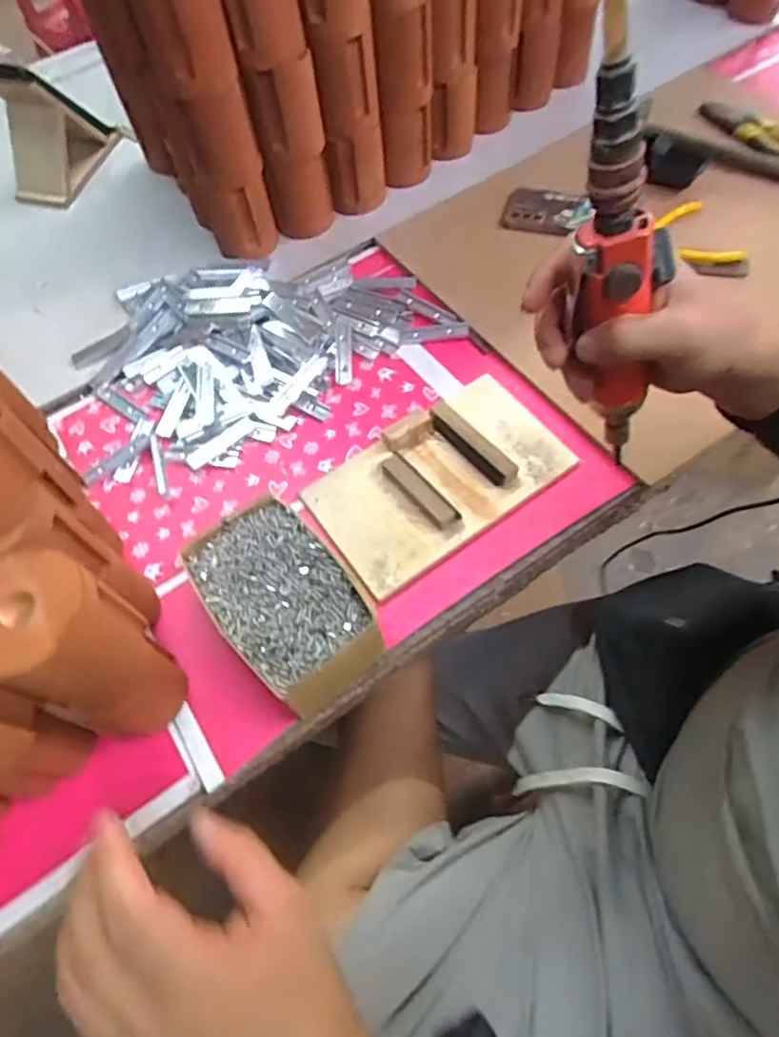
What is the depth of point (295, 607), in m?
0.498
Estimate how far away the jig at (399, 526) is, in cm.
59.7
